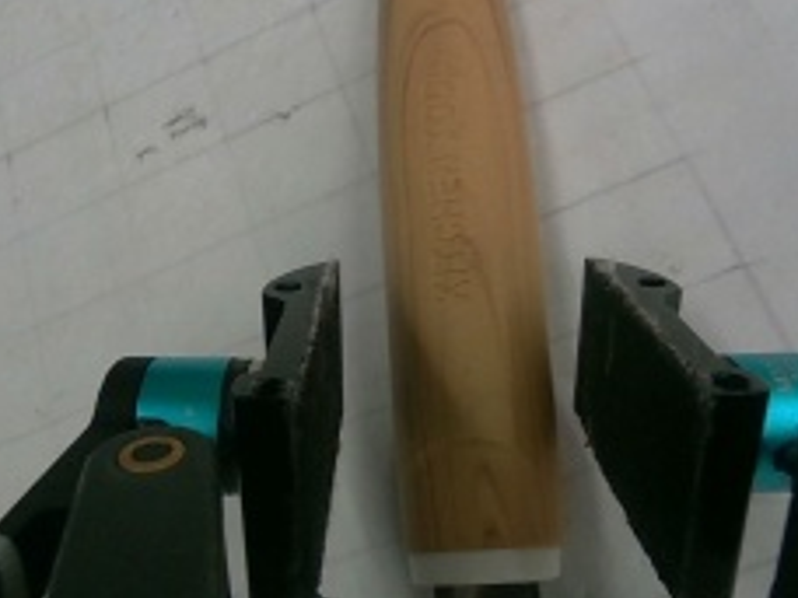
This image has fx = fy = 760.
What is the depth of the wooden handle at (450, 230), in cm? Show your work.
Physical size ≈ 1.8 cm
Opposite edges: (388, 235), (538, 223)
Apparent size = √((538 − 388)² + (235 − 223)²) = 150 px
Depth = focal length × physical size ÷ apparent size = 760 × 1.8 ÷ 150 = 9.1 cm
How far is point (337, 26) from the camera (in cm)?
14.4
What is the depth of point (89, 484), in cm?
6.4
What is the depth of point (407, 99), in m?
0.10
